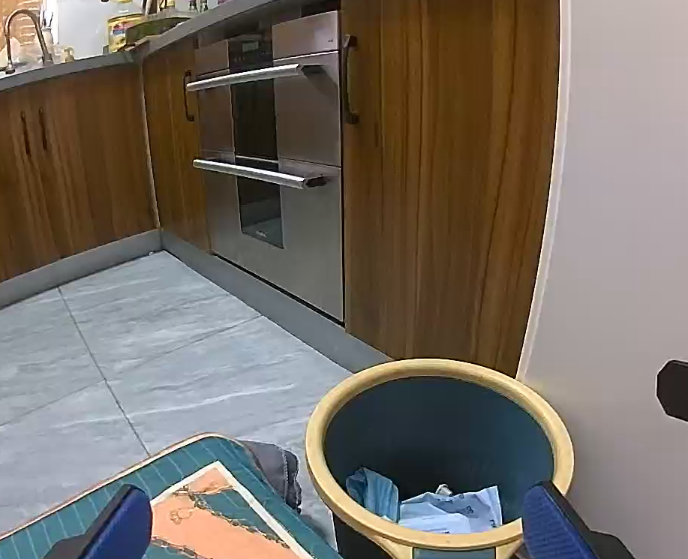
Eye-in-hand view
1. In this picture, how far from the camera is the spot at pixel column 358, row 314? Reply in plain English.
The camera sees the spot at pixel column 358, row 314 at a depth of 872 mm.
2. hey which is further back, the spot at pixel column 437, row 305 or the spot at pixel column 249, row 132
Reply in plain English.
Seen from the camera, of the spot at pixel column 437, row 305 and the spot at pixel column 249, row 132 the further one is the spot at pixel column 249, row 132.
3. I want to know how far the spot at pixel column 19, row 272 is from the camera. Reply in plain English.
The distance from the camera to the spot at pixel column 19, row 272 is 1334 mm.
4. Check whether the distance from the camera to the spot at pixel column 171, row 67 exceeds 2000 mm. Write 1 for yes and 0 for no.
0
5. If I'm looking through this camera, how far away is the spot at pixel column 594, row 410? Reply in plain English.
The spot at pixel column 594, row 410 sits 415 mm from the camera.
6. i need the depth for the spot at pixel column 363, row 133
Reply in plain English.
The camera's distance to the spot at pixel column 363, row 133 comes out to 729 mm.
7. Not the pixel distance, the real one: how far is the spot at pixel column 594, row 410 from the spot at pixel column 437, row 305? Reply in plain English.
The real-world distance between the spot at pixel column 594, row 410 and the spot at pixel column 437, row 305 is approximately 329 mm.
